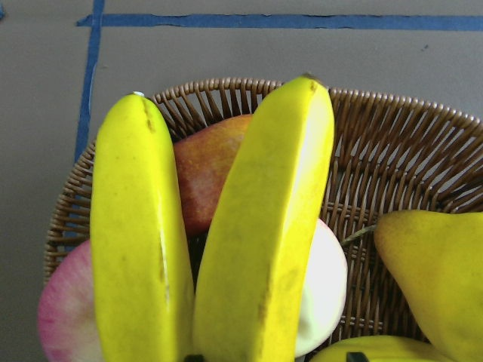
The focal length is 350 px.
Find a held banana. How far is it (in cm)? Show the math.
Pixel: (264, 227)
Opposite edges: (216, 212), (315, 230)
Size in pixels = sqrt((315 - 216)**2 + (230 - 212)**2) = 101 px
Real size ~ 4.0 cm
Distance from the camera = focal length * real size / size in pixels = 350 * 4.0 / 101 = 13.9 cm
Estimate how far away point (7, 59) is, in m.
0.286
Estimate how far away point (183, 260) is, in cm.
15.1
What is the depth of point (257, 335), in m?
0.123
